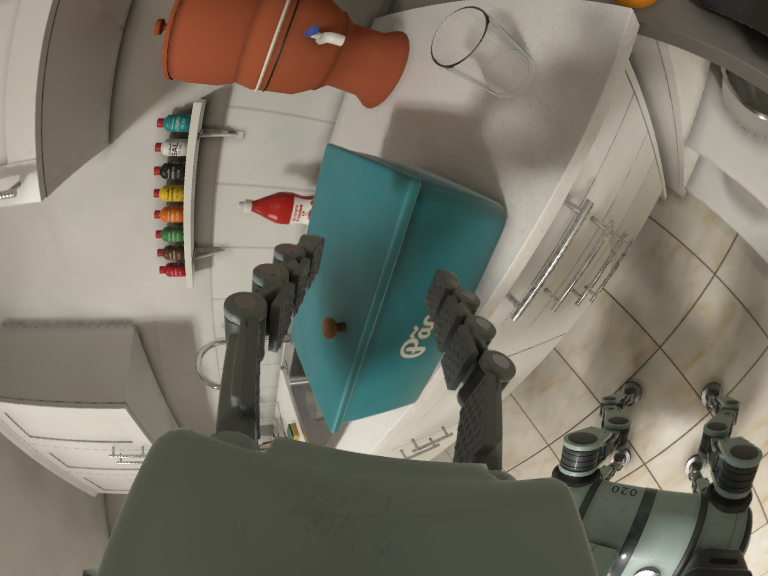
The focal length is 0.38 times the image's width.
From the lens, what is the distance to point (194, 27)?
223 millimetres

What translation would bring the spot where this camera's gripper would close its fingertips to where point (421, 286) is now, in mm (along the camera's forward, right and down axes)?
(121, 39, 1)

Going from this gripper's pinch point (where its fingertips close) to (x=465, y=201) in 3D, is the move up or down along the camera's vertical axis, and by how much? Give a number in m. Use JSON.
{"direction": "up", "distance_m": 0.075}

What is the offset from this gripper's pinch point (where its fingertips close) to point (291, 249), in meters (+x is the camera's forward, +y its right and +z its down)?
(-0.022, -0.039, -0.016)

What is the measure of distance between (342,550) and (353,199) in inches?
10.79

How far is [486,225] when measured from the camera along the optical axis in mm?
268

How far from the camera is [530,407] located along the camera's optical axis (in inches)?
44.97

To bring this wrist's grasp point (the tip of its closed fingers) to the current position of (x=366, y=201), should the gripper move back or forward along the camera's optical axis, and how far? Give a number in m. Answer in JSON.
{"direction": "forward", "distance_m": 0.101}

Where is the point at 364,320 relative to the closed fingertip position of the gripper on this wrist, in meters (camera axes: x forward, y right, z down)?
(0.109, -0.013, 0.031)

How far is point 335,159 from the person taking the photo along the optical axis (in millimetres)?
310

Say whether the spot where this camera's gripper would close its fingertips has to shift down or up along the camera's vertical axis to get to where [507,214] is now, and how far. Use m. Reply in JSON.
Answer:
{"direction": "up", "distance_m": 0.077}

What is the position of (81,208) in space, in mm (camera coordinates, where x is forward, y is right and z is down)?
(441, -800, -210)

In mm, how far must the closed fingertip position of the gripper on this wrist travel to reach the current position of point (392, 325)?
138

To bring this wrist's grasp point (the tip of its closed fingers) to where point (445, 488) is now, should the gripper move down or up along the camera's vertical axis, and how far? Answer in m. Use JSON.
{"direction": "down", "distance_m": 0.036}

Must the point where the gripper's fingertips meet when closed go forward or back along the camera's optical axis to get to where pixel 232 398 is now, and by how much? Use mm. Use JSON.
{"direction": "back", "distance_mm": 91}

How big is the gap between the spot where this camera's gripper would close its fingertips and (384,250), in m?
0.083

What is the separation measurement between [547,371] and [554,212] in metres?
1.078

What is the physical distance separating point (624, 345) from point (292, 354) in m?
1.255

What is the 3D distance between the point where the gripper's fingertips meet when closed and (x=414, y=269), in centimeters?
10.9

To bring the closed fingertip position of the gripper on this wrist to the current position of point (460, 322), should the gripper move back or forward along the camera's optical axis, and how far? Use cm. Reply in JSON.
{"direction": "back", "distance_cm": 2.6}
